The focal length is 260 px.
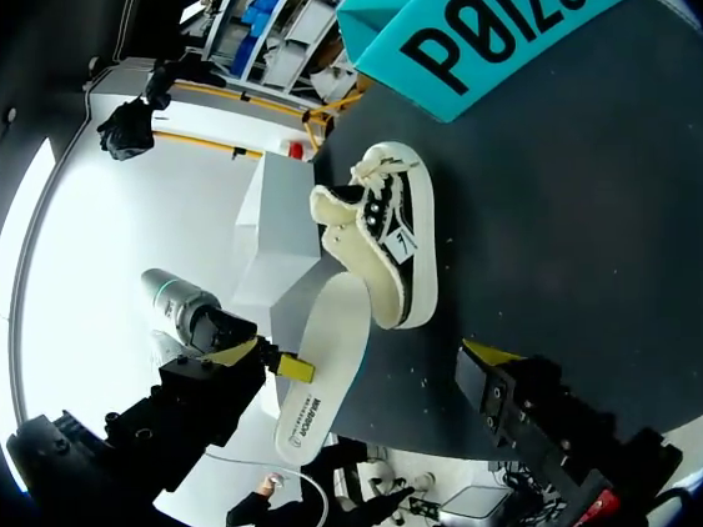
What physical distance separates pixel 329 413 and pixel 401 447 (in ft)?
0.491

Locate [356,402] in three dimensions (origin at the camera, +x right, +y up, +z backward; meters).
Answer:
(0.007, -0.238, -0.406)

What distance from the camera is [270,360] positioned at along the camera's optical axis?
0.280 metres

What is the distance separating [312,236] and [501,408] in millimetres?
546

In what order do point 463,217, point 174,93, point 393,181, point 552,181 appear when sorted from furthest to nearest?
point 174,93, point 393,181, point 463,217, point 552,181

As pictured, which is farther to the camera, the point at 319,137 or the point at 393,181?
the point at 319,137

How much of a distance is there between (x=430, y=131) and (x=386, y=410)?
407 millimetres

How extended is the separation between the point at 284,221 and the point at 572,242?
0.519 metres

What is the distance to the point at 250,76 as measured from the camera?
1.896m

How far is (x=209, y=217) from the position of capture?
64.77 inches

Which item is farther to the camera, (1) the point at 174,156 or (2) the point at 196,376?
(1) the point at 174,156

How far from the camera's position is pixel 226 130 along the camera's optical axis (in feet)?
6.330

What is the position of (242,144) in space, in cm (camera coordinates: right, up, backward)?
(-100.4, 107.7, -209.5)

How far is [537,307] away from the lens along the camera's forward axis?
0.636 ft

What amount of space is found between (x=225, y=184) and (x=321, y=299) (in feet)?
6.059

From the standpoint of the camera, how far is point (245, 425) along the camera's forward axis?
1.394m

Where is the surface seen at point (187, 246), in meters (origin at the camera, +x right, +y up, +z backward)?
(-1.080, 0.101, -1.501)

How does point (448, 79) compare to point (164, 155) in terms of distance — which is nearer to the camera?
point (448, 79)

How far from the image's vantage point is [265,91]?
1.886 m

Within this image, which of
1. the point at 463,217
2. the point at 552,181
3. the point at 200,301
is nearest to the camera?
the point at 552,181

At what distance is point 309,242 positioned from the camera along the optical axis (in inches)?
22.47

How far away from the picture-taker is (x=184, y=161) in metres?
1.635

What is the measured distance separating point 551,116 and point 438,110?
14.4cm
